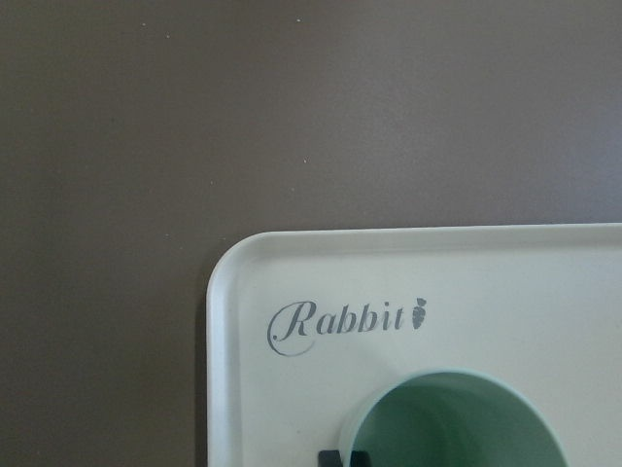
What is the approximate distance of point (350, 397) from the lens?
226mm

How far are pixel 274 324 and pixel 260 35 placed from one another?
190 mm

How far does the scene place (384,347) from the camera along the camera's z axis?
23.7cm

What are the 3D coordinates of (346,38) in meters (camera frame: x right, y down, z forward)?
(0.024, -0.135, 0.309)

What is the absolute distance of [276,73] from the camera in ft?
0.950

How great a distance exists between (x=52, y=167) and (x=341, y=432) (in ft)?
0.675

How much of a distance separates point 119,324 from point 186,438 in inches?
2.51

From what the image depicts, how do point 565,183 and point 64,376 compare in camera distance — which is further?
point 565,183

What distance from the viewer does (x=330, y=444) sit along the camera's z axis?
0.713 feet

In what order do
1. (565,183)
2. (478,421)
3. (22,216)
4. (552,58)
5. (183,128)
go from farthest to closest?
(552,58) > (565,183) > (183,128) > (22,216) > (478,421)

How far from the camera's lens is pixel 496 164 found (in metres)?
0.291

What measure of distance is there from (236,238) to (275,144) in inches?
2.54

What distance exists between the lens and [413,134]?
0.949 feet

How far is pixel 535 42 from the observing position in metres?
0.335

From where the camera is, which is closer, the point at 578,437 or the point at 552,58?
the point at 578,437

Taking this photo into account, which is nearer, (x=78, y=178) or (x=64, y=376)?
(x=64, y=376)

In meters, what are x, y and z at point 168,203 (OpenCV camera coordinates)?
(-0.078, -0.018, 0.248)

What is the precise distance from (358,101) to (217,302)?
0.157m

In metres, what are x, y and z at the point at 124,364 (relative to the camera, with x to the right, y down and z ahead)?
(-0.090, 0.062, 0.217)

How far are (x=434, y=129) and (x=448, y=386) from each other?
16.3 cm

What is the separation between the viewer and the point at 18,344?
213 mm

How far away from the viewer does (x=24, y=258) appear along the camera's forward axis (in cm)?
22.7

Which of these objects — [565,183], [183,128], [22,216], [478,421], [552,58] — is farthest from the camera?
[552,58]
